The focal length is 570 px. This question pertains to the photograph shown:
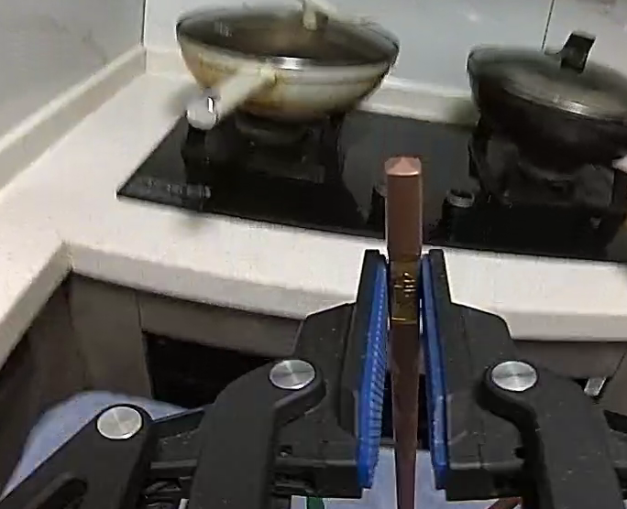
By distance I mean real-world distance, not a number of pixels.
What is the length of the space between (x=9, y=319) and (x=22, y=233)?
131 mm

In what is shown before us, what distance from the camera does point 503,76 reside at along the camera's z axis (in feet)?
2.29

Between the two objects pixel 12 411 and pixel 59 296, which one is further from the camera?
pixel 59 296

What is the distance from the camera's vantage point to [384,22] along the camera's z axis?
3.195ft

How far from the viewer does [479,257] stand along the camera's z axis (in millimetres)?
655

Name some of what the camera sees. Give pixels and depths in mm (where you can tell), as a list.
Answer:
- wok [287, 65]: 643 mm
- lidded pan [567, 95]: 649 mm
- brown chopstick [403, 219]

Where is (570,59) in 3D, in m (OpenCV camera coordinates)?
(0.353, -0.261, 0.681)

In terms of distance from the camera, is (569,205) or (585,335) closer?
(585,335)

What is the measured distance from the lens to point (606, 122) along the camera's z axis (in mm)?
624

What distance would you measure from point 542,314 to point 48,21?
730 mm

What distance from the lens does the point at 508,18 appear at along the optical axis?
941mm

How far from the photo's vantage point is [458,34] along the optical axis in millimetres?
970

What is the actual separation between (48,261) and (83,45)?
41.9cm

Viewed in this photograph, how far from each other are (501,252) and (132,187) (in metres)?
0.46

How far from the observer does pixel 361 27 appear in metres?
0.78

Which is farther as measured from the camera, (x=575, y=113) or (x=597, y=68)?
(x=597, y=68)

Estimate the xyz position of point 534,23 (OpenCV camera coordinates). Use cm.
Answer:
(41.8, -43.0, 94.0)

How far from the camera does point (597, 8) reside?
0.91 metres
